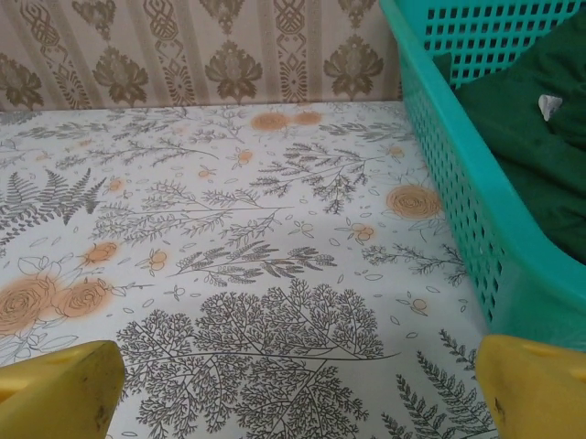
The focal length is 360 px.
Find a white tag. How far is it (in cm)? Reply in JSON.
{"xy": [549, 106], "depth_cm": 27.2}
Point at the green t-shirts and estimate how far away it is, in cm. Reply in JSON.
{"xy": [540, 137], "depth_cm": 24.5}
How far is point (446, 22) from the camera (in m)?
0.34
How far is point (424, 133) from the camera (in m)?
0.29
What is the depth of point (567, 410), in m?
0.07
